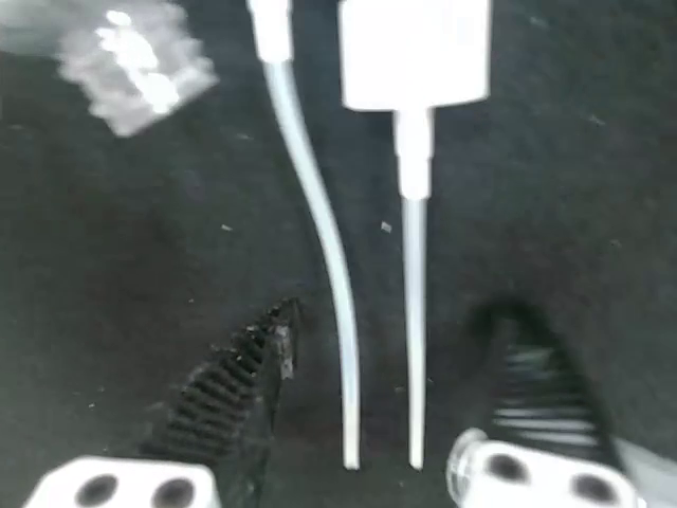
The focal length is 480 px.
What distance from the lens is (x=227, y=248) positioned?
11.5cm

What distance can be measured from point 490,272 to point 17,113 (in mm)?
111

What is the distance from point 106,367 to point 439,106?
0.11 m

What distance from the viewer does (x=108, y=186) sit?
0.11 m

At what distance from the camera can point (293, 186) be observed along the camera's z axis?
0.11 metres

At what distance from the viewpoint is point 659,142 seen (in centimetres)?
10.2

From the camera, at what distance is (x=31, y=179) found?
0.351 ft

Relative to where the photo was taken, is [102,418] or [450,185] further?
[102,418]

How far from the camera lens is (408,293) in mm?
121

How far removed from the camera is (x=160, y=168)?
0.11 m

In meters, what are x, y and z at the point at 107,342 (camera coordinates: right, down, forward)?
(-0.060, 0.025, 0.129)

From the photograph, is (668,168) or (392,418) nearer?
(668,168)

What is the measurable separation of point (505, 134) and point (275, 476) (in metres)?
0.12

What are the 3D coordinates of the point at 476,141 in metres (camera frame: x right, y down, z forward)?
(0.031, -0.023, 0.103)

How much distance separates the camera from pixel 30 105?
99mm

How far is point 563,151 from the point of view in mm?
104

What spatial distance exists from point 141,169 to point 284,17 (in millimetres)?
45

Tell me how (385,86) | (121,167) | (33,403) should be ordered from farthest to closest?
(33,403), (121,167), (385,86)

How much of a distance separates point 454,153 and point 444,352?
56mm

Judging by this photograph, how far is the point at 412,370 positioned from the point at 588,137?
73 mm

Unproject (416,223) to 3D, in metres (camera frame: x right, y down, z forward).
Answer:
(0.020, -0.006, 0.112)

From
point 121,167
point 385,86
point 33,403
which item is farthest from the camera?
point 33,403

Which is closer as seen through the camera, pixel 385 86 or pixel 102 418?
pixel 385 86
